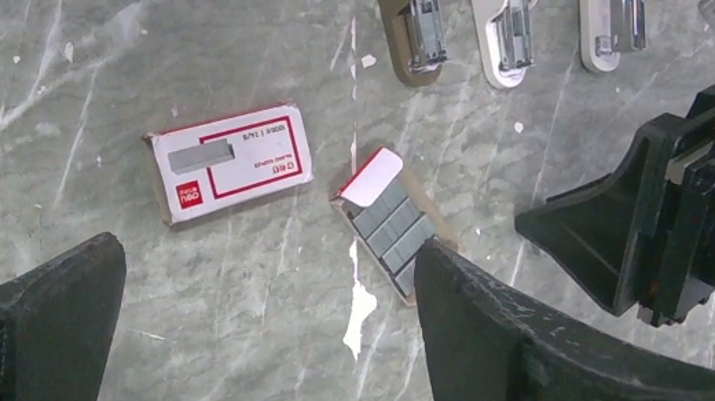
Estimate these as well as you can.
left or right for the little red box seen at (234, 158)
left

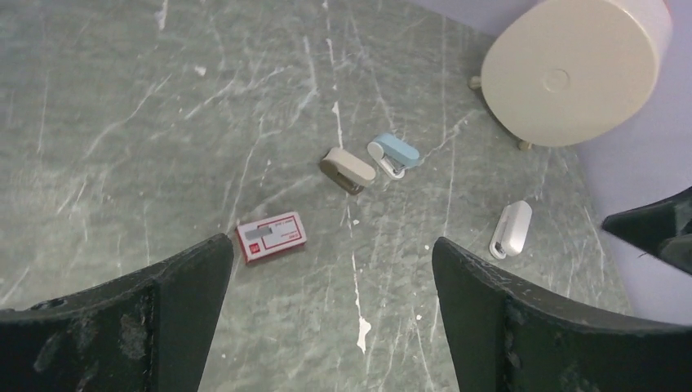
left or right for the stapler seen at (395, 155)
right

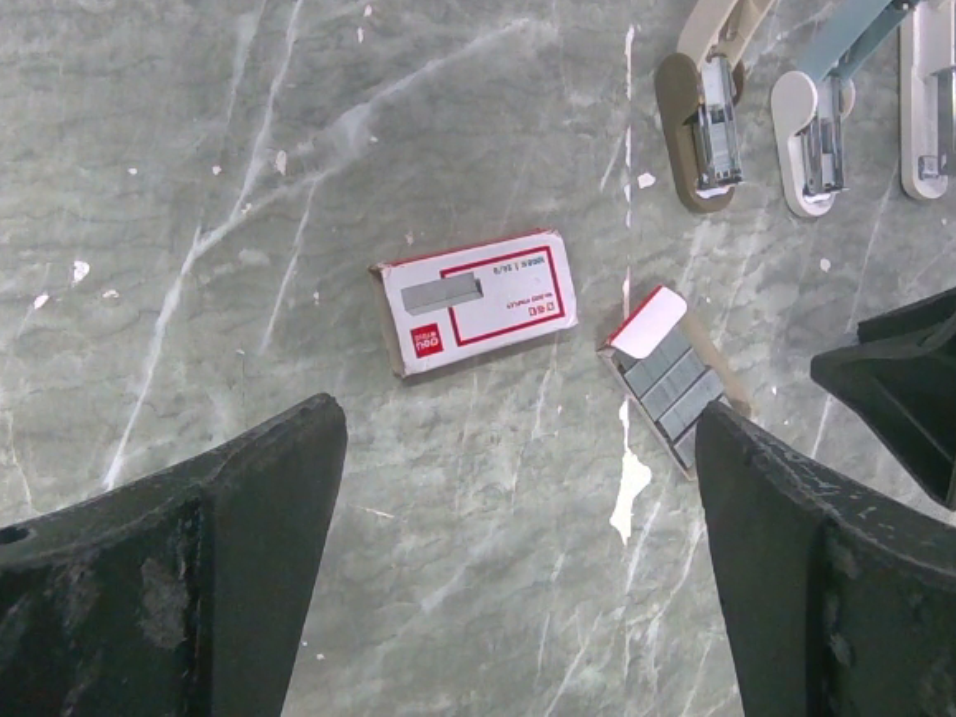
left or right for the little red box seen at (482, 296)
left

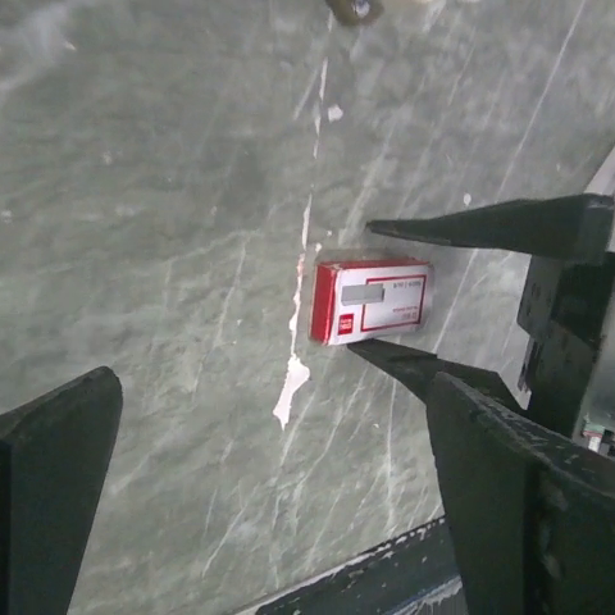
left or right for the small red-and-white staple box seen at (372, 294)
right

